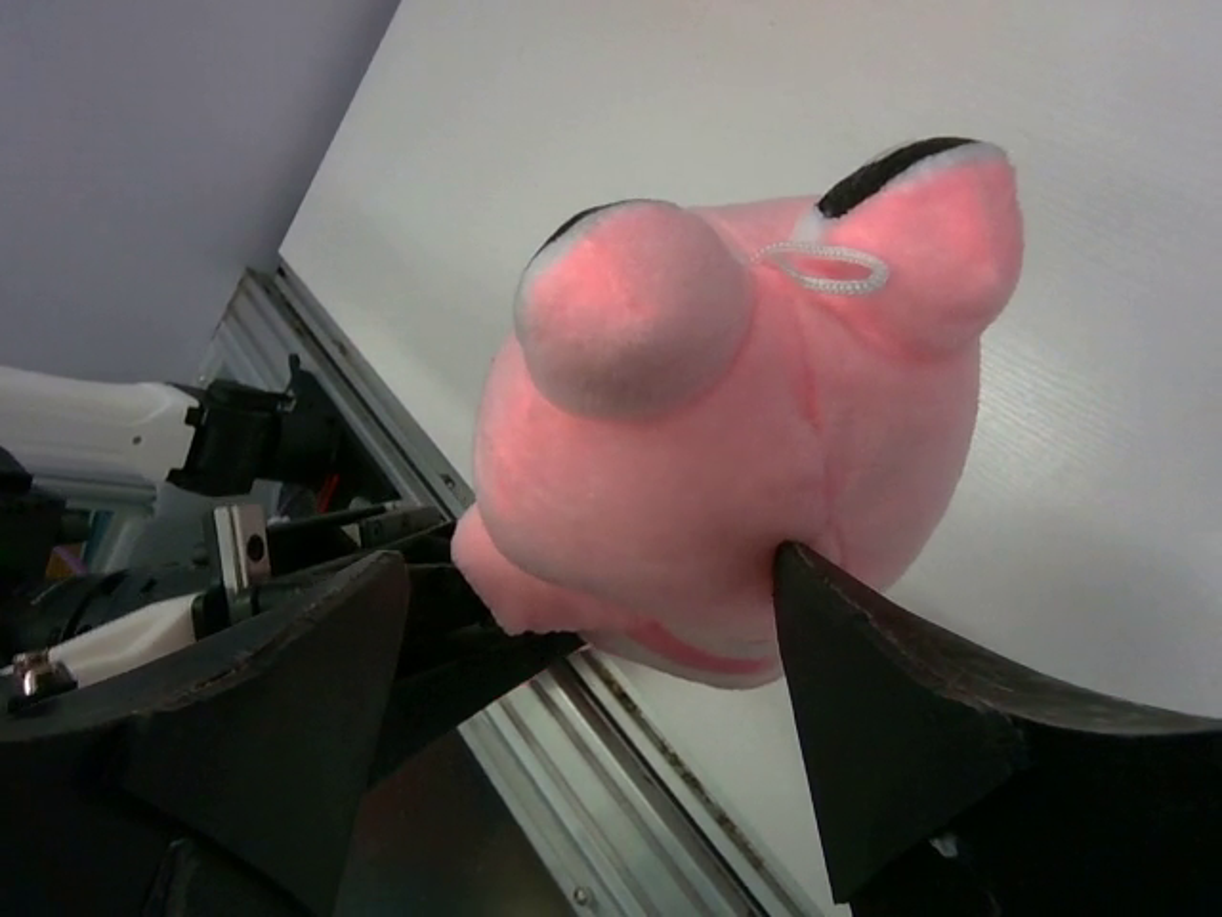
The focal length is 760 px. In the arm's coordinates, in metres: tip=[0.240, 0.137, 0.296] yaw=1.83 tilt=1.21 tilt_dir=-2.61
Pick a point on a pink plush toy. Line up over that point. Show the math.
Pink plush toy: at (722, 383)
Going straight down, the gripper lands at: (936, 615)
Error right in the image ≈ 0.034 m, after correcting for the viewing angle (in raw pixels, the point is left of the landing spot)
Error up in the image ≈ 0.028 m
Image right, in the arm's axes = (cos(yaw), sin(yaw)) = (cos(1.83), sin(1.83)) = (-0.256, 0.967)
Image up, in the arm's axes = (-sin(yaw), cos(yaw)) = (-0.967, -0.256)
Move = error right × image right + error up × image up = 0.034 × (-0.256, 0.967) + 0.028 × (-0.967, -0.256) = (-0.036, 0.026) m
Target = tip + move = (0.240, 0.137) + (-0.036, 0.026) = (0.204, 0.163) m
Length of the move = √((-0.036)² + 0.026²) = 0.044 m
Lined up to begin with (within 0.02 m)? 0.044 ≥ 0.02, so no
